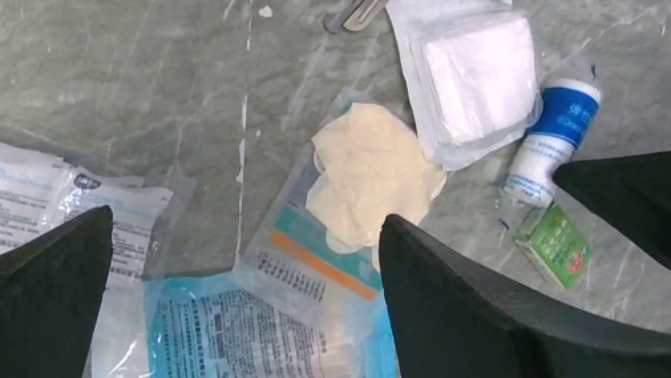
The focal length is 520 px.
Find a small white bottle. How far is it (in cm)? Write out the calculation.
Position in the image: (573, 100)
Opposite edges: (526, 203), (578, 80)
Apparent span = sqrt((578 - 526)^2 + (203 - 80)^2) = 134 px
True span ≈ 8.4 cm
Depth = focal length * true span / apparent span = 520 * 8.4 / 134 = 32.6 cm
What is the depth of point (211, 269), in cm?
27.0
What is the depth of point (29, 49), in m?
0.22
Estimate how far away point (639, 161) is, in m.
0.28
